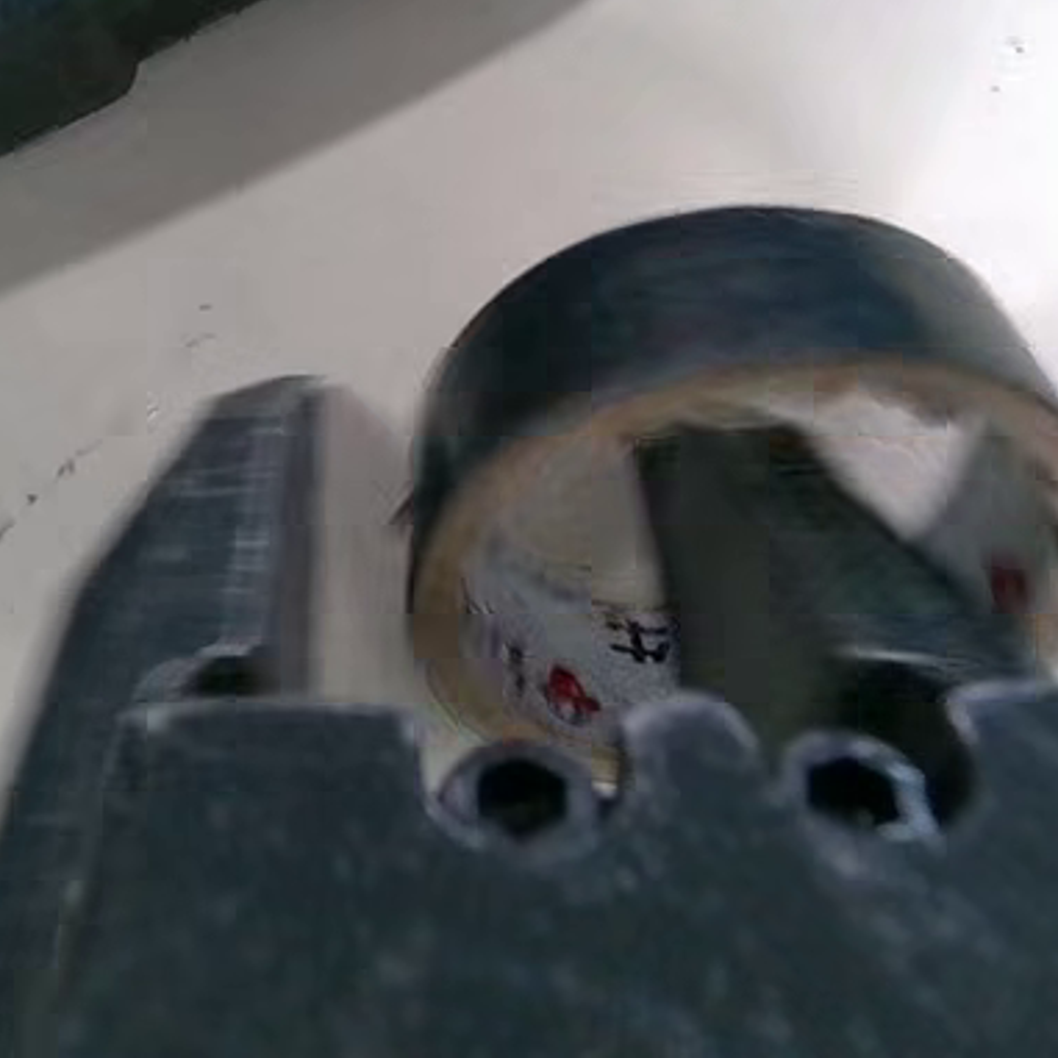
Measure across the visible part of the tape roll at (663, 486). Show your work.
Actual span ≈ 5.1 cm
Endpoints: (415, 545), (1056, 395)
Span in pixels = √((1056 - 415)² + (545 - 395)²) = 658 px
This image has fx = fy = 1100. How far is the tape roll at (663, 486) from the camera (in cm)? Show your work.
Depth = focal length · actual span / span in pixels = 1100 · 5.1 / 658 = 8.5 cm
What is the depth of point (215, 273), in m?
0.126
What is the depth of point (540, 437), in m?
0.085
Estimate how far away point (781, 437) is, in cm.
8.9
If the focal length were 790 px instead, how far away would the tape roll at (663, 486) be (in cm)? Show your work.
Depth = focal length · actual span / span in pixels = 790 · 5.1 / 658 = 6.1 cm
